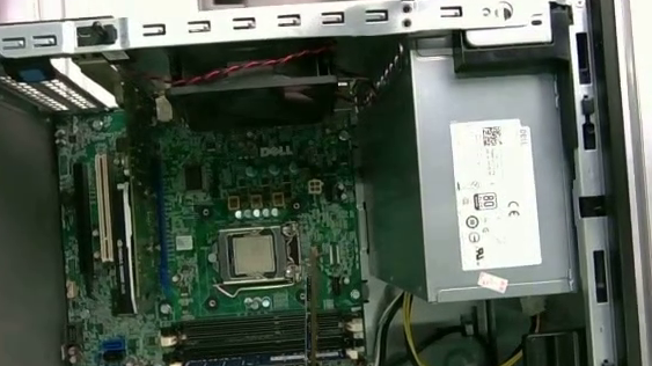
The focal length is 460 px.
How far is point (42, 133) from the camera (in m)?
0.36
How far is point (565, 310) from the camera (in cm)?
26.2
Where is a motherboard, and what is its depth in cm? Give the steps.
Pixel: (193, 227)
Edge pixels: (65, 261), (360, 248)
Span in pixels = √((360 − 65)² + (261 − 248)²) = 295 px
Actual span ≈ 24.3 cm
Depth = focal length × actual span / span in pixels = 460 × 24.3 / 295 = 37.9 cm
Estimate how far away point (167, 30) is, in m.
0.22
